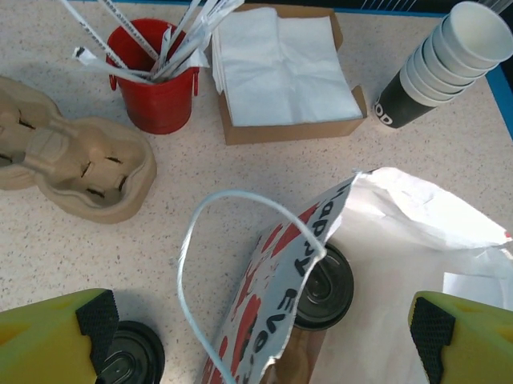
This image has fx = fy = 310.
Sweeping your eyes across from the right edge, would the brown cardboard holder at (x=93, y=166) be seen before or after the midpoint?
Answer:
After
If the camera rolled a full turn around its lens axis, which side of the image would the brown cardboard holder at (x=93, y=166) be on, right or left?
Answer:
Left
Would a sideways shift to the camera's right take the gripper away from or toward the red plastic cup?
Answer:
Away from
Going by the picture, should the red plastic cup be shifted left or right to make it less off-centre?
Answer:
Right
